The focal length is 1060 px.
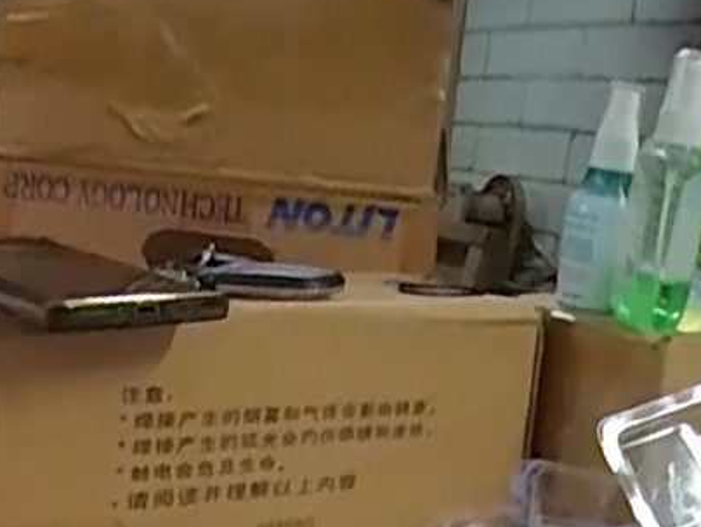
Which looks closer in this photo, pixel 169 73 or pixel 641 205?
pixel 641 205

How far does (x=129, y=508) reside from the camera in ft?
1.47

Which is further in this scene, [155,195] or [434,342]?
[155,195]

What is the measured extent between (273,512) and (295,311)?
0.311 ft

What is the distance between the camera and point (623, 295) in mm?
560

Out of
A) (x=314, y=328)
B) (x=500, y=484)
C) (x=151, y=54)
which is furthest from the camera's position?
(x=151, y=54)

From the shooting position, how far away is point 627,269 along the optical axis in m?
0.56

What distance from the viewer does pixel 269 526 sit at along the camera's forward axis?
48.6 centimetres

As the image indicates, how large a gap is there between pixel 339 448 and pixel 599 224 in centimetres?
18.7

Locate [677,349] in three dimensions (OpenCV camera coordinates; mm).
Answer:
(159, 42, 515)

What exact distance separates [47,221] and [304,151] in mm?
210

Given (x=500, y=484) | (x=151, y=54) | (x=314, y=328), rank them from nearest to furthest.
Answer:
(x=314, y=328), (x=500, y=484), (x=151, y=54)

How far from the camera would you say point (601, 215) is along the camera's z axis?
566 millimetres

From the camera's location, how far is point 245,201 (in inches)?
28.99

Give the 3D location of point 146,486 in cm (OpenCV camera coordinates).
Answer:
(-8.8, 9.6, 45.1)

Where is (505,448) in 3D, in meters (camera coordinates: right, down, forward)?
(0.080, 0.095, 0.541)

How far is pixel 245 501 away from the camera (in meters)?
0.48

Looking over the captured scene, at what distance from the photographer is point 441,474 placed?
0.53m

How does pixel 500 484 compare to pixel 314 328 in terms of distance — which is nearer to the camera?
pixel 314 328

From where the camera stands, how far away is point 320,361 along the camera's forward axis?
479 millimetres

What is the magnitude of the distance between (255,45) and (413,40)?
0.426 feet

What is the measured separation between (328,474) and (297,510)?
0.02 metres

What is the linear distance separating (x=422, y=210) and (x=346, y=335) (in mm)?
249
